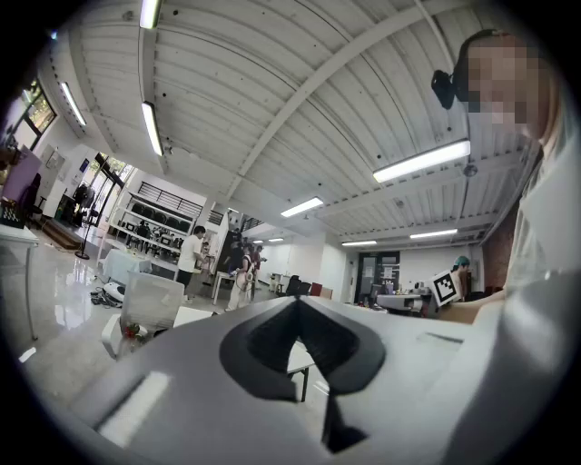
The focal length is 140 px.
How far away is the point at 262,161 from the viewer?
7.353 feet

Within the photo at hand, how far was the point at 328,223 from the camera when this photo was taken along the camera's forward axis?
4120 mm

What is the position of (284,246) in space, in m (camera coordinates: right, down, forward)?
(-0.321, 0.661, 5.693)

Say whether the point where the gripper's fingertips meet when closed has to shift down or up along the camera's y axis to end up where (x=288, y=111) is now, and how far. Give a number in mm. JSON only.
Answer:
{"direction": "up", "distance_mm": 1324}

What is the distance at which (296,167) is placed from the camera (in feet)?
7.41

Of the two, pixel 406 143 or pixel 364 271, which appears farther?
pixel 364 271

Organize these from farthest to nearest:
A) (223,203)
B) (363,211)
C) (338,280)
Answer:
(338,280) → (223,203) → (363,211)

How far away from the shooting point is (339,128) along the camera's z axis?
140.2 centimetres

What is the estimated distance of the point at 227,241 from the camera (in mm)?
5114

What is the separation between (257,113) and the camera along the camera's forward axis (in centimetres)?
139.1

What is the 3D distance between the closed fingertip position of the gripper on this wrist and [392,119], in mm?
1973

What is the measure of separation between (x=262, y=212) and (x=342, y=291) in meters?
4.06

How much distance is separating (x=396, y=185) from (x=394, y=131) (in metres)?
1.06

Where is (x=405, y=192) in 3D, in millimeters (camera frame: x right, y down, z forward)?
(1881, -646, 1856)

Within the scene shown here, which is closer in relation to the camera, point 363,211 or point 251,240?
point 363,211

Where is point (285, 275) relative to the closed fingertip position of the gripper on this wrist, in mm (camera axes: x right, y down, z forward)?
(-264, 1651, 4937)

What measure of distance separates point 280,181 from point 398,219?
303.6 centimetres

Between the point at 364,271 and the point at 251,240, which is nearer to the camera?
the point at 364,271

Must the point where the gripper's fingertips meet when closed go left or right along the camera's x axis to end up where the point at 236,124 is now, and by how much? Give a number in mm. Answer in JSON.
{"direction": "left", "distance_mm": 799}

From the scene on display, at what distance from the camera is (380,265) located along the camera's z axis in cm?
469.4

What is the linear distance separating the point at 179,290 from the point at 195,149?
2.59 m

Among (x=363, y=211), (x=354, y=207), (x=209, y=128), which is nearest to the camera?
(x=209, y=128)

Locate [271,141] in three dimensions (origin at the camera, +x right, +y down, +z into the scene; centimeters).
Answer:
(-30.1, -132.7, 180.4)

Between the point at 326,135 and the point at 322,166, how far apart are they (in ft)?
1.91

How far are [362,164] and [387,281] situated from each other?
14.967 feet

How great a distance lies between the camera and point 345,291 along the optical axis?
4.72 meters

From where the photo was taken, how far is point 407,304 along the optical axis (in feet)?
0.74
